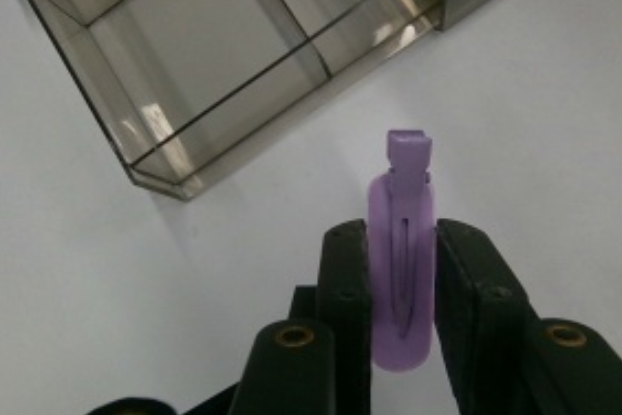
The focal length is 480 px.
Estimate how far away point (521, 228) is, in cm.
15.0
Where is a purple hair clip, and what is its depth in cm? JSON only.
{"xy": [402, 274], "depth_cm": 9.3}
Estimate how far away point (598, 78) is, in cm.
15.2
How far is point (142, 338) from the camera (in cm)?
15.9
